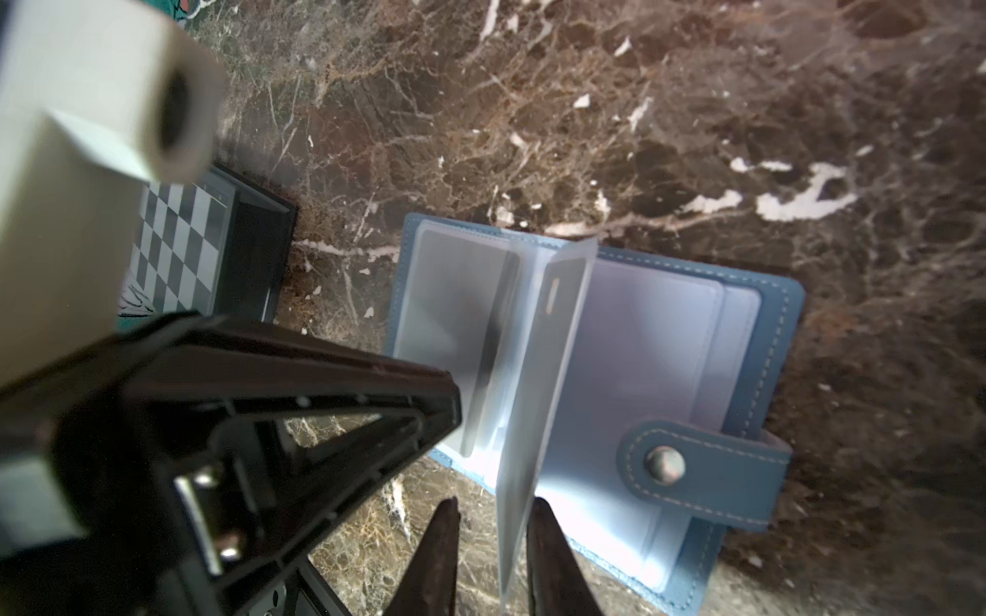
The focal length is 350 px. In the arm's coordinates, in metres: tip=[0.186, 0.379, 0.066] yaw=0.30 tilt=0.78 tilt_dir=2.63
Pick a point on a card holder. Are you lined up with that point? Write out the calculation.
Card holder: at (648, 368)
Going straight down, the gripper lands at: (551, 469)
Offset right in the image ~ 0.035 m
Offset up in the image ~ 0.036 m
Image right, in the arm's axes = (cos(yaw), sin(yaw)) = (cos(0.30), sin(0.30)) = (0.955, 0.296)
Image up, in the arm's axes = (-sin(yaw), cos(yaw)) = (-0.296, 0.955)
Move = offset right * image right + offset up * image up = 0.035 * (0.955, 0.296) + 0.036 * (-0.296, 0.955) = (0.023, 0.045) m
New position = tip + move = (0.186, 0.379) + (0.023, 0.045) = (0.209, 0.424) m
Length of the move = sqrt(0.023**2 + 0.045**2) = 0.051 m
Lined up (within 0.02 m)? 0.051 >= 0.02, so no
